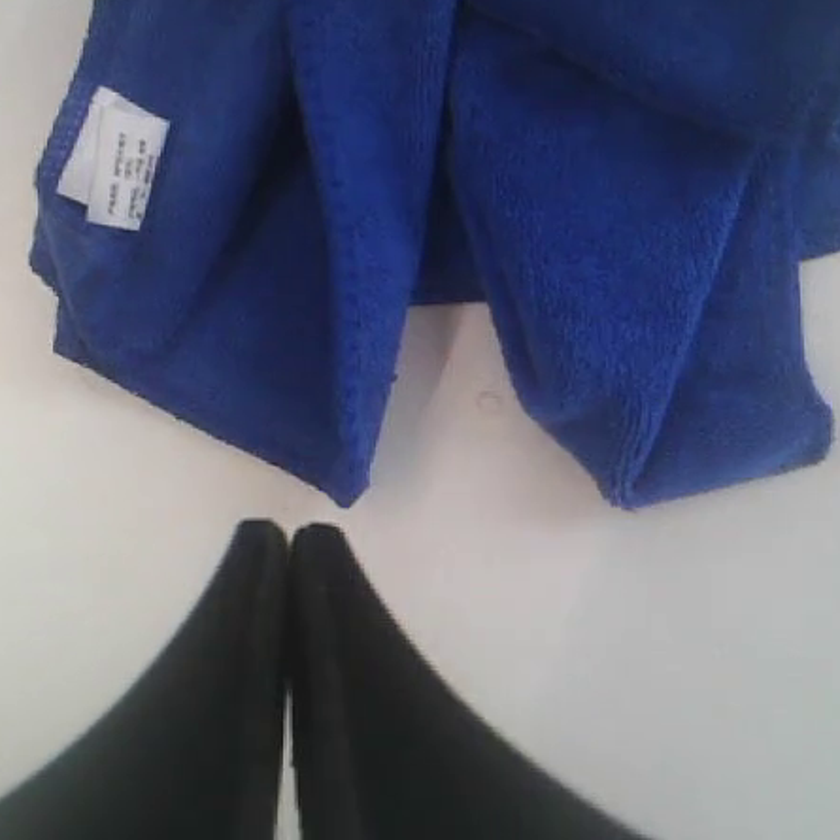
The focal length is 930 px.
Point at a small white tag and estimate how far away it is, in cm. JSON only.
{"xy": [110, 170], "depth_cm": 20.1}
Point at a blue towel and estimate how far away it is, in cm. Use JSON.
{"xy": [404, 131], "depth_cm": 20.1}
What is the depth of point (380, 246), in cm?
19.5
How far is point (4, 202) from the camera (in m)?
0.24
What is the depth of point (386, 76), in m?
0.20
